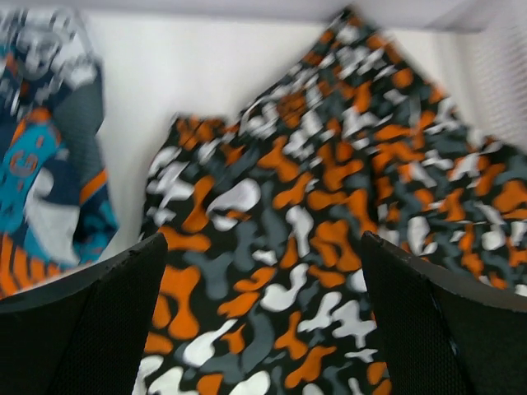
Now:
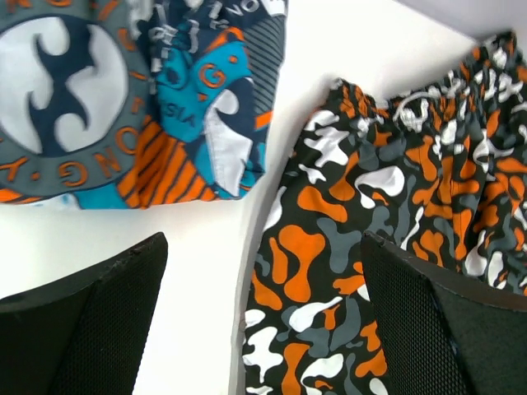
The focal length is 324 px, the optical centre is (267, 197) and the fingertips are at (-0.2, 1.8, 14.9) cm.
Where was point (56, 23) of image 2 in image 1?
out of view
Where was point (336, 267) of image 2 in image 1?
[216, 293]
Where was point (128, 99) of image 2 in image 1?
out of view
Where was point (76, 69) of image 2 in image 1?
out of view
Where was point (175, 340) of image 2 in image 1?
out of view
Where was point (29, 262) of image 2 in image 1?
out of view
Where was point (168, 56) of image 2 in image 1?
out of view
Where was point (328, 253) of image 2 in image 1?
[204, 283]
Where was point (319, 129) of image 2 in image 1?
[162, 168]
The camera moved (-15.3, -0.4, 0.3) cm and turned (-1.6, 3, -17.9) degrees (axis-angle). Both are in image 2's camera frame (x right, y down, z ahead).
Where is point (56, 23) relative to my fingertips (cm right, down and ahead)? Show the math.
Same point in image 1: out of view, so can't triangulate
Depth ≈ 22.0 cm
Right of the camera ≈ -14.5 cm
Down from the camera ≈ -12.0 cm
Offset = (right, down, depth) - fingertips = (-14.5, -12.0, 22.0) - (-0.2, 1.8, 14.9) = (-14.3, -13.8, 7.1) cm
Between the fingers? no
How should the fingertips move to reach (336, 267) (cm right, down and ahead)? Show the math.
Same point in image 1: (216, 293)
Lens distortion: small
Without the rotation = (216, 293) rotated by (1.6, -3, 17.9) degrees = (173, 261)
Disparity in x = 173 - 336 = -163 px
Pixels from centre = 173 - 267 = -94 px
Depth = (focal length · move right - pixels from centre · move ahead) / disparity = (324 · (-15.3) - (-94) · 0.3) / (-163) = (-4957.2 - (-28.2)) / (-163) = -4929 / (-163) = 30.2 cm
Right of the camera = (x - centre x) · depth / focal length = (336 - 267) · 30.2 / 324 = 6.4 cm
Down from the camera = (y - centre y) · depth / focal length = (267 - 197) · 30.2 / 324 = 6.5 cm
Offset = (right, down, depth) - fingertips = (6.4, 6.5, 30.2) - (-0.2, 1.8, 14.9) = (6.6, 4.7, 15.3) cm
Between the fingers? no
